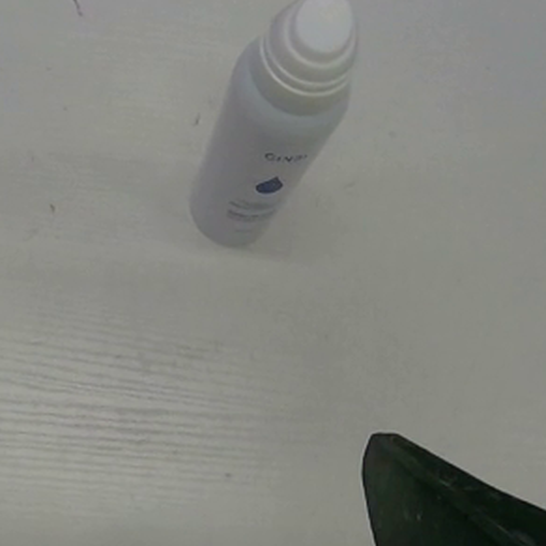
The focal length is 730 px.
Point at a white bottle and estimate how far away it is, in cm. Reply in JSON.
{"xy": [288, 85], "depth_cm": 23.7}
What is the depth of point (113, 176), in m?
0.37
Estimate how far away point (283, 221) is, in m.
0.38
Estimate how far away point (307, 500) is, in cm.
35.3
